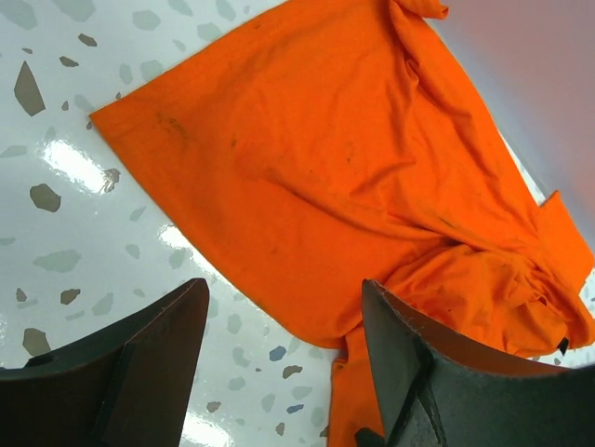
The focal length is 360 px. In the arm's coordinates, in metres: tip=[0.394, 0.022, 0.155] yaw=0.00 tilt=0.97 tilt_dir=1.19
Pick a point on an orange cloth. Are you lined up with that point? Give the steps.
Orange cloth: at (323, 149)
Spot straight below the gripper: (199, 263)
Offset right in the image ≈ 0.110 m
Offset up in the image ≈ 0.100 m
Image right, in the arm's axes = (cos(yaw), sin(yaw)) = (cos(0.00), sin(0.00)) = (1.000, 0.000)
Image up, in the arm's axes = (-sin(yaw), cos(yaw)) = (0.000, 1.000)
Move = offset right * image right + offset up * image up = 0.110 * (1.000, 0.000) + 0.100 * (0.000, 1.000) = (0.110, 0.100) m
Goal = tip + move = (0.394, 0.022) + (0.110, 0.100) = (0.504, 0.122) m
Distance to move = sqrt(0.110^2 + 0.100^2) = 0.149 m
Lined up (within 0.02 m)? 0.149 >= 0.02, so no
